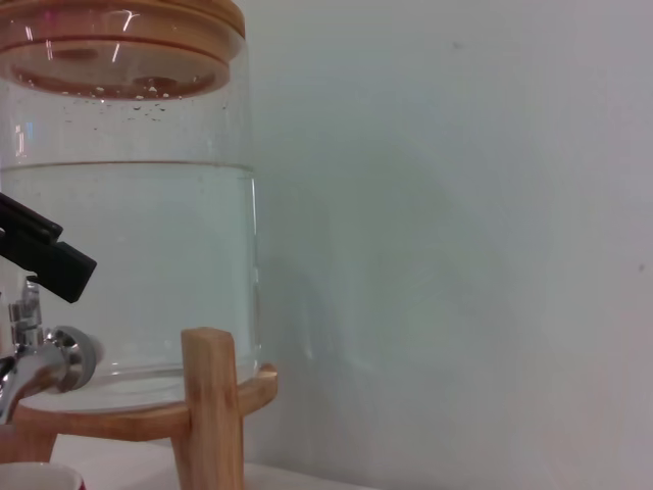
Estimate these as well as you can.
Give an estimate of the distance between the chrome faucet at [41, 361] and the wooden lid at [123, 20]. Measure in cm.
About 17.2 cm.
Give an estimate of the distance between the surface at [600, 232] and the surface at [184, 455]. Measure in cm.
About 27.3 cm.
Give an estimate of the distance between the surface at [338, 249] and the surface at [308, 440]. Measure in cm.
About 15.9 cm.
